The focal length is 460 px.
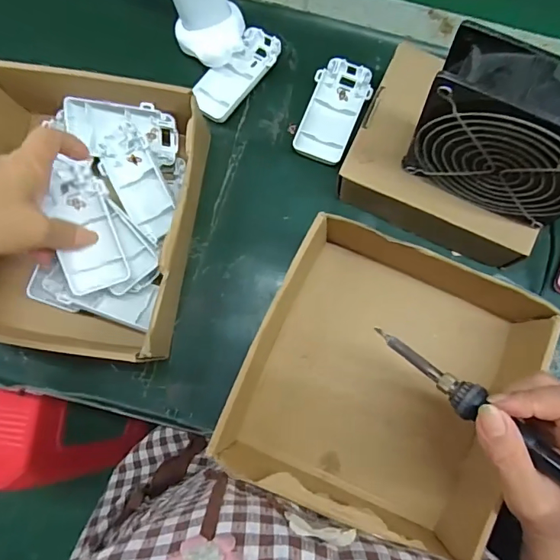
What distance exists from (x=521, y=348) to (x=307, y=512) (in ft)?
0.712

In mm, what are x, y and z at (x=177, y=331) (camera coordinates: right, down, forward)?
(-88, 45, 404)

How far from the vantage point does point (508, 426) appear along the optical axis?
246mm

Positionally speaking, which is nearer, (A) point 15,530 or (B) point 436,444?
(B) point 436,444

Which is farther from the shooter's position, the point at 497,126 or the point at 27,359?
the point at 27,359

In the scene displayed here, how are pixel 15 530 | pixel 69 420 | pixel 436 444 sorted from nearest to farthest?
1. pixel 436 444
2. pixel 69 420
3. pixel 15 530

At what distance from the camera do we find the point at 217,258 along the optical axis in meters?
0.412

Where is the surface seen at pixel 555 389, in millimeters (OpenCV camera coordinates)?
(156, 62, 246)

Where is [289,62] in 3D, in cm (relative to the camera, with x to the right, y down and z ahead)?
(1.0, -20.5, 44.1)

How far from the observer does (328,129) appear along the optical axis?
0.418 meters

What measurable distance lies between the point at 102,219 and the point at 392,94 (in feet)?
0.831

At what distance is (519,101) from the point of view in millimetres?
243

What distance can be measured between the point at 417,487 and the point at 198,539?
0.687 ft

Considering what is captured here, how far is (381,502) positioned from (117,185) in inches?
13.64

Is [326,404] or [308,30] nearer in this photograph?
[326,404]

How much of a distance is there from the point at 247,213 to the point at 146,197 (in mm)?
88

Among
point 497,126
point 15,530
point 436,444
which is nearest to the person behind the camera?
point 497,126

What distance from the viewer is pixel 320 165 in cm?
41.8

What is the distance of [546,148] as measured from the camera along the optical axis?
0.259 metres

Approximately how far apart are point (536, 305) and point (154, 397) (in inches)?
12.49

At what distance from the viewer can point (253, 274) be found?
406mm

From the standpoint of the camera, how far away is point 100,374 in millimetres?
406

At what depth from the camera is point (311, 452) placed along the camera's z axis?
374 mm
